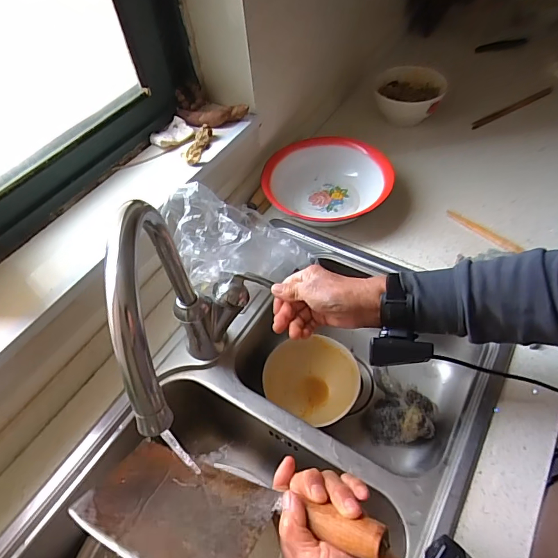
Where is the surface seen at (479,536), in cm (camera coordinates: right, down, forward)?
(21.8, 28.0, 45.5)

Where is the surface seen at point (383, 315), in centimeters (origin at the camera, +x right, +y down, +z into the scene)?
(11.9, 4.1, 47.8)

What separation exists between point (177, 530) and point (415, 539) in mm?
261

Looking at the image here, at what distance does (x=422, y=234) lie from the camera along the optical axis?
722 mm

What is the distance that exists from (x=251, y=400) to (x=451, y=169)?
0.57 metres

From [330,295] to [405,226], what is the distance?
1.025 feet

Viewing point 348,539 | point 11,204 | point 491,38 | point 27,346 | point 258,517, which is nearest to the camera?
point 348,539

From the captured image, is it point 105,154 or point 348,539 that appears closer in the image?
point 348,539

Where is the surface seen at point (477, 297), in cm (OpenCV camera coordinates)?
(20.1, 1.9, 42.5)

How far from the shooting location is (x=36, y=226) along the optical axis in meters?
0.60

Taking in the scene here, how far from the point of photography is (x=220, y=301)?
570 millimetres

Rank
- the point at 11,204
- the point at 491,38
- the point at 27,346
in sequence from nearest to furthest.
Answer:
the point at 27,346
the point at 11,204
the point at 491,38

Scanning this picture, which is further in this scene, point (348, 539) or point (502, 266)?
point (502, 266)

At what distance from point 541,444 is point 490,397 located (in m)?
0.07

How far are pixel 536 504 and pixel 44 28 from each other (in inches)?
34.99

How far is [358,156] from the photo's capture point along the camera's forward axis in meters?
0.79

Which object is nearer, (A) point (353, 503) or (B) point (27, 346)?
(A) point (353, 503)

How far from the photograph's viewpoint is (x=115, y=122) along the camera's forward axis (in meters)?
0.67

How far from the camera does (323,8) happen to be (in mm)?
1072

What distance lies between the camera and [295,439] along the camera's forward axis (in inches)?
21.60

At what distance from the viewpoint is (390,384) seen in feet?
2.24

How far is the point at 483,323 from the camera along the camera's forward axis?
0.43 meters

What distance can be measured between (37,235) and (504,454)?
67.9 centimetres
